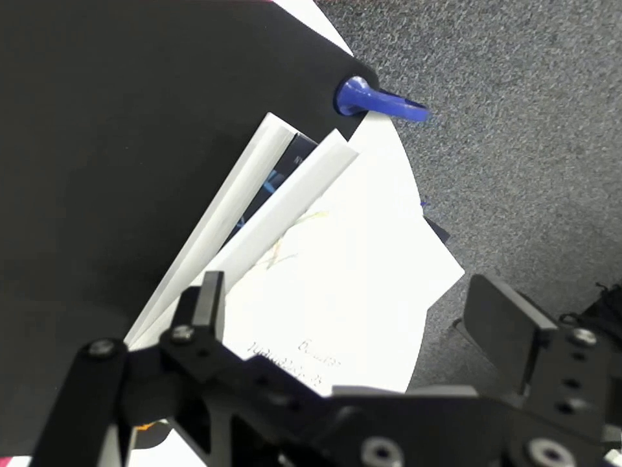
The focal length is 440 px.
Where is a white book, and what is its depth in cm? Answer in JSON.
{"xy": [273, 137], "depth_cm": 32.4}
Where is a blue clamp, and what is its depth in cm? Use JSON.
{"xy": [359, 99], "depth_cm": 33.8}
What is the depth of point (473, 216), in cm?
170.1
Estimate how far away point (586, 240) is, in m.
2.138
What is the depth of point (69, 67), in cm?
26.1
